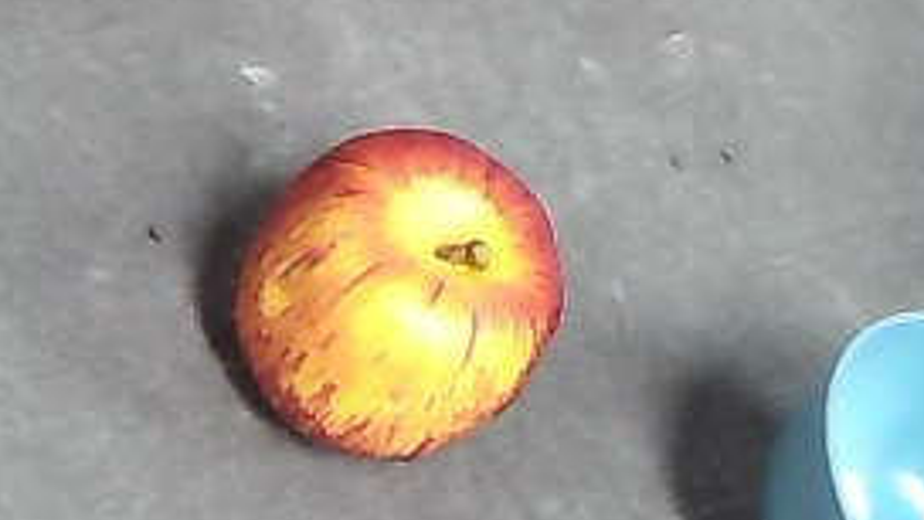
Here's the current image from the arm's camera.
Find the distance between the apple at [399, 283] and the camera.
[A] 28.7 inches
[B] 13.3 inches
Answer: [B]
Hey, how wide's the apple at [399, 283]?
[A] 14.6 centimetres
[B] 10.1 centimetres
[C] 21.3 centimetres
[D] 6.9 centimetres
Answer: [D]
